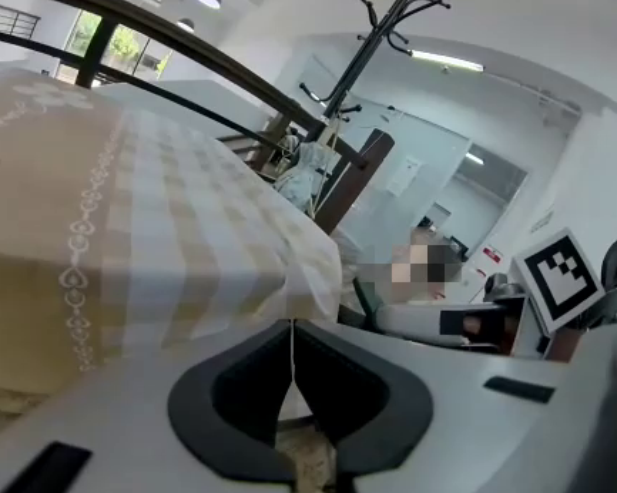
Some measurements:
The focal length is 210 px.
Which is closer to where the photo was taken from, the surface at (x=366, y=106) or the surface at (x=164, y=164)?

The surface at (x=164, y=164), I think.

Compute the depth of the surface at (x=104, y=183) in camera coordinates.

I'd say 0.157 m.

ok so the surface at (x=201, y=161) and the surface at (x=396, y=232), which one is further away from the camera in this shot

The surface at (x=396, y=232) is further.

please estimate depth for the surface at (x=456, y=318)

Approximately 0.156 m.

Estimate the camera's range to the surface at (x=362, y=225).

3.795 m from the camera.

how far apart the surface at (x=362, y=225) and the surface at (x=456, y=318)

3.760 m

